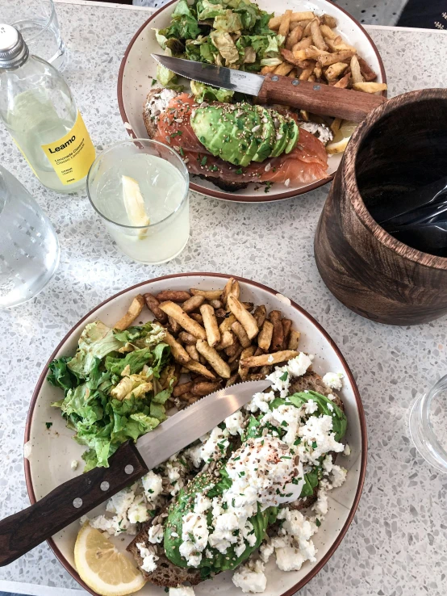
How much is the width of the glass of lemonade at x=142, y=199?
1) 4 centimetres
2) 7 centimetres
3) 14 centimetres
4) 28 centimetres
2)
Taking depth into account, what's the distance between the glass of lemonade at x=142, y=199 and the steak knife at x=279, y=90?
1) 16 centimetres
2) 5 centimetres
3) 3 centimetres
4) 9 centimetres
1)
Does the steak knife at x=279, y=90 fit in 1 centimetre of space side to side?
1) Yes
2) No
2)
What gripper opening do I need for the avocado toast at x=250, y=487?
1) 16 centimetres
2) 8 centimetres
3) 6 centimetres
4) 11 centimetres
4)
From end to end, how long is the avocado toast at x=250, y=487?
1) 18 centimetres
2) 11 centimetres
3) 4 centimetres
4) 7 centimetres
1)
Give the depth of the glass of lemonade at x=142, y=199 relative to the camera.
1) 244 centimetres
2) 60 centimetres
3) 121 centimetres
2)
